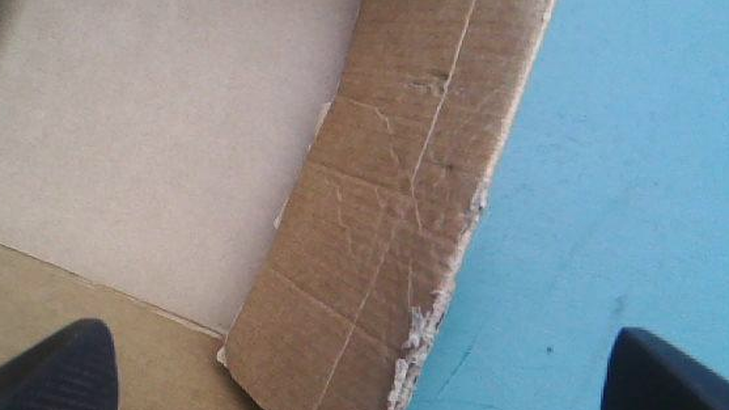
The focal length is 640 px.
sideways alignment to the box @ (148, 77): left 4 in
Up/down to aim the gripper at the box (camera frame): up
the box camera depth: 12 in
